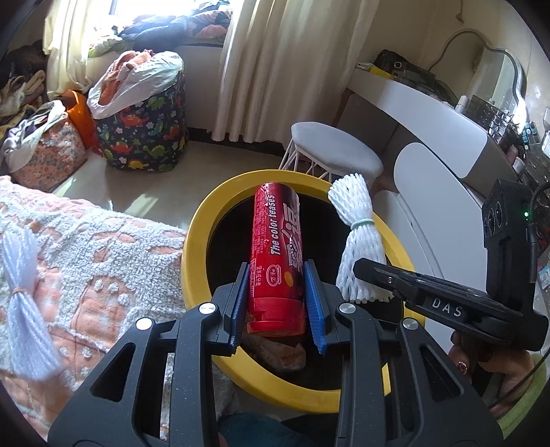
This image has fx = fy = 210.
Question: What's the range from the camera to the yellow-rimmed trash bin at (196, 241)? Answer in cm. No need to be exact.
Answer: 15 centimetres.

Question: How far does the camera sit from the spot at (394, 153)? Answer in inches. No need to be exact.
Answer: 45 inches.

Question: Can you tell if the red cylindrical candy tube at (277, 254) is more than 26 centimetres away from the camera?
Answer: No.

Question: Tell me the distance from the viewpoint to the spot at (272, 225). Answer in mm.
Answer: 119 millimetres.

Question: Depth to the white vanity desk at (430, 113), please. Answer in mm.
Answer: 434 millimetres.

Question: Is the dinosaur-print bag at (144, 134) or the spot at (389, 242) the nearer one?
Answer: The spot at (389, 242).

